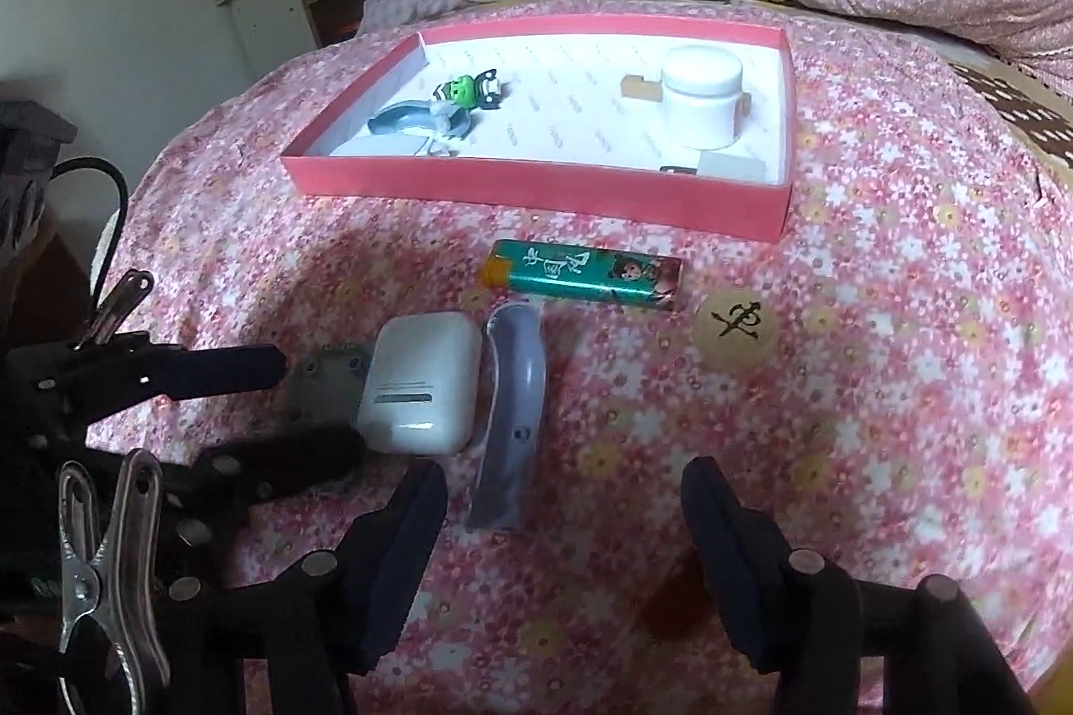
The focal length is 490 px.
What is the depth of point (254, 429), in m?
0.18
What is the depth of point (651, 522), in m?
0.14
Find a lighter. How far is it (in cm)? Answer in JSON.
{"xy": [590, 278], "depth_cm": 18.5}
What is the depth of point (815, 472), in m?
0.14
